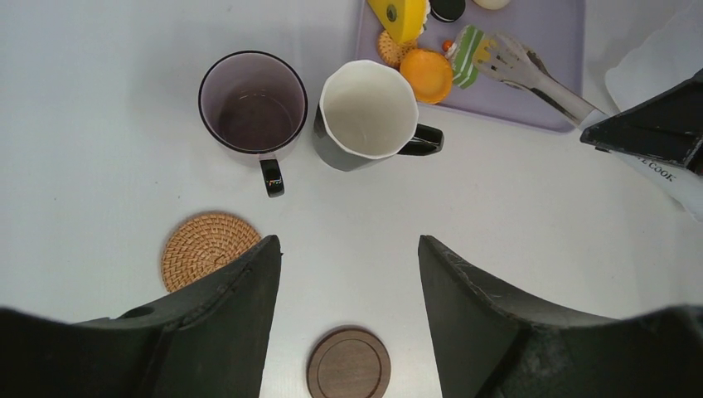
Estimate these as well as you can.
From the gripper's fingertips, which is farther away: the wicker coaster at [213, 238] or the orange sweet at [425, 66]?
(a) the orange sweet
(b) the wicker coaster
a

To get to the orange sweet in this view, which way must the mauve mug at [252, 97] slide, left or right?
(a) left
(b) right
b

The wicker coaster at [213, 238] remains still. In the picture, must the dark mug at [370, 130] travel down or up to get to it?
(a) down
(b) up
a

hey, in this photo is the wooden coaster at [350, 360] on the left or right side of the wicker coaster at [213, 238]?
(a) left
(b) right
b

